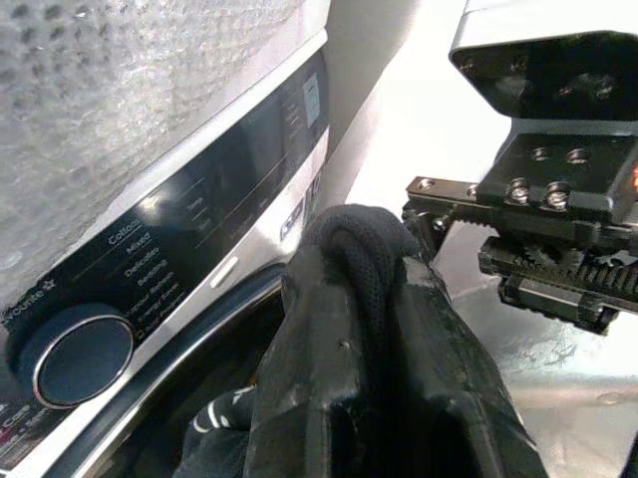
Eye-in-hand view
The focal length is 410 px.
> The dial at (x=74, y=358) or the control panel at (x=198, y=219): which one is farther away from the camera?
control panel
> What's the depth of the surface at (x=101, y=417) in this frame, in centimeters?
27.4
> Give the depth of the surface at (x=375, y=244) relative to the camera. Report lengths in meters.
0.076
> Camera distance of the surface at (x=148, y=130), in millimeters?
160
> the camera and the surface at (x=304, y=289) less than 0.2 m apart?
Yes.
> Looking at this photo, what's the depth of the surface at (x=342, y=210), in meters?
0.087
